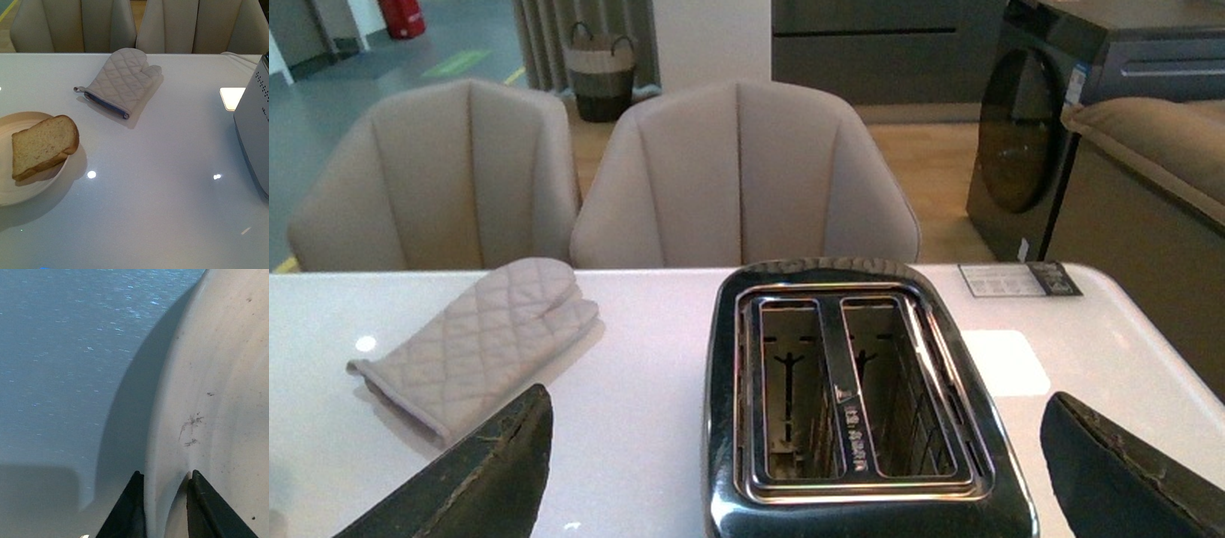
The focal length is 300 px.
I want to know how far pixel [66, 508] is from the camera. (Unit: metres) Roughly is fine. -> 0.11
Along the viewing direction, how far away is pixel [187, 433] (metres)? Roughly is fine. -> 0.10
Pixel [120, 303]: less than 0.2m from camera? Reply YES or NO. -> YES.
